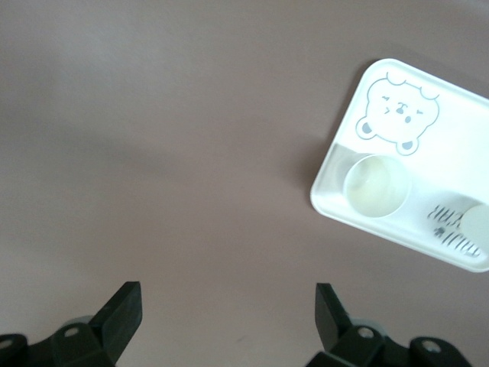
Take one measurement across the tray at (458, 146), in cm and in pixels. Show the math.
True size: about 22.4 cm
Edge pixels: (395, 241), (454, 86)
Size in the image = sqrt((454 - 395)^2 + (241 - 86)^2) = 166 px
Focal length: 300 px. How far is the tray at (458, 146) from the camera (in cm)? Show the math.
Distance from the camera = focal length * true size / size in the image = 300 * 22.4 / 166 = 40.5 cm
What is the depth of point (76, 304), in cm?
47.2
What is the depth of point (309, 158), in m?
0.41
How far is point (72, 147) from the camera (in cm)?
41.2
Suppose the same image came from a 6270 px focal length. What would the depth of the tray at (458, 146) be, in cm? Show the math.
Distance from the camera = focal length * true size / size in the image = 6270 * 22.4 / 166 = 846.1 cm
